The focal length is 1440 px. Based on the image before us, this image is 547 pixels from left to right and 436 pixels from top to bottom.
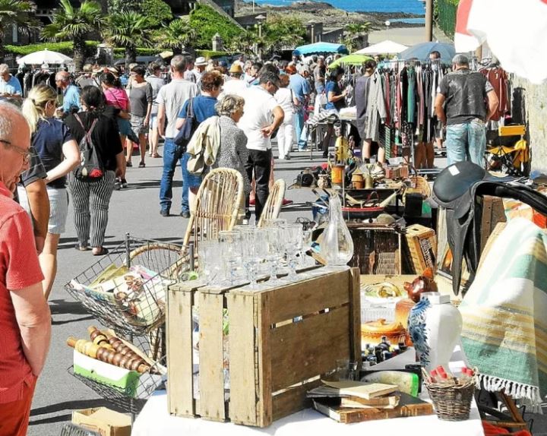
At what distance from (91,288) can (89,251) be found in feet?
29.0

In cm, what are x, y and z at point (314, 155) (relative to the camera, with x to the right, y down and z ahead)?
(81, -123, 2835)

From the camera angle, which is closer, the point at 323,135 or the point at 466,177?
the point at 466,177

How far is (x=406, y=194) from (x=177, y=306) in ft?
24.3

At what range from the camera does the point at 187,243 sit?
9.38m

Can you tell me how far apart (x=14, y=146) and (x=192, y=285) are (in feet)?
3.15

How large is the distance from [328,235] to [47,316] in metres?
1.39

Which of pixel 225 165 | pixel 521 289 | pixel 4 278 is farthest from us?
pixel 225 165

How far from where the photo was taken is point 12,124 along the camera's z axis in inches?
218

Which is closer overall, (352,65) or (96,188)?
(96,188)

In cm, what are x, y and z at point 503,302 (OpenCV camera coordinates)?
(96, 35, 601)

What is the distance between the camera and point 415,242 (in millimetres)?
10186

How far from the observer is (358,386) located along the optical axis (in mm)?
5113

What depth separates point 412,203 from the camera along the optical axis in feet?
39.3

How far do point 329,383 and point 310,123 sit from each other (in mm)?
22017

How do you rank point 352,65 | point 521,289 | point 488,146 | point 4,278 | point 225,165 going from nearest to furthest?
1. point 4,278
2. point 521,289
3. point 225,165
4. point 488,146
5. point 352,65

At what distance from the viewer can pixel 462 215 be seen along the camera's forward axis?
22.6 ft

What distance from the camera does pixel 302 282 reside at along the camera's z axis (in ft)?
16.7

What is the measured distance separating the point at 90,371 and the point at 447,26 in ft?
171

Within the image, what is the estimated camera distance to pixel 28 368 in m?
5.03

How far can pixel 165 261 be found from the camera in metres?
11.0

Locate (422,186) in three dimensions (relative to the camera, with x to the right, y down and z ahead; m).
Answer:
(1.39, -0.29, 13.48)

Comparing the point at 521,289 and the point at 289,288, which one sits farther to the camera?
the point at 521,289
